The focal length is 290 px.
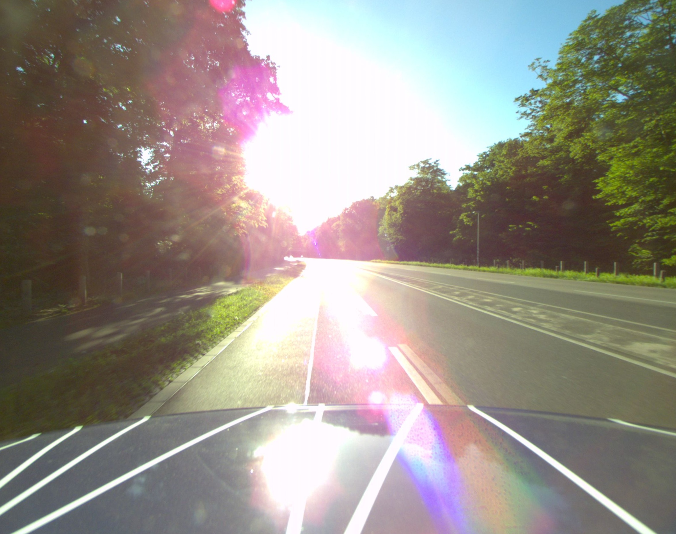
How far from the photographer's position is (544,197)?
93.1ft

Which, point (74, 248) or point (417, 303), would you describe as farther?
point (74, 248)

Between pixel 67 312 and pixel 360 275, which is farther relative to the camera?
pixel 360 275

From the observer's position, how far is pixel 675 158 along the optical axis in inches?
590

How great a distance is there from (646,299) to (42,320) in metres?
17.0

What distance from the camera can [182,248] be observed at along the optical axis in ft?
60.4

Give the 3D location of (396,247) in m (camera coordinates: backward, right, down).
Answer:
(-58.97, 11.64, -4.02)

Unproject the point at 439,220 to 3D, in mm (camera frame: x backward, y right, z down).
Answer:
(-49866, 16925, -7792)

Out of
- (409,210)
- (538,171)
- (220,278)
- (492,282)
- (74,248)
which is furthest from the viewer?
(409,210)

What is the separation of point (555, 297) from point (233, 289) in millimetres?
13020

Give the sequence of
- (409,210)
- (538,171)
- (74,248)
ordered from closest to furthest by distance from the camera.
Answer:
(74,248), (538,171), (409,210)

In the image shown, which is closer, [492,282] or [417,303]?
[417,303]

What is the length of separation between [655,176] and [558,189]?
726 cm

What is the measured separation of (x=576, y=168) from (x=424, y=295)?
2560cm

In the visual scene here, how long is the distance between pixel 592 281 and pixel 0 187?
859 inches

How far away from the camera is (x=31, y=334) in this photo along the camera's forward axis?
592 cm

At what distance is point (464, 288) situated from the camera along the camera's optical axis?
42.6 ft

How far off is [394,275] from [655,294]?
39.2 feet

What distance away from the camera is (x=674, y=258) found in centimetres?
1493

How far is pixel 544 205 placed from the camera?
949 inches

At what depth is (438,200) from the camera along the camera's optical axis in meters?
48.3

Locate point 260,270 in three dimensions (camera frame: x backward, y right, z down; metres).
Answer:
(-30.33, -8.28, 0.34)

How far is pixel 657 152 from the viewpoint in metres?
15.9
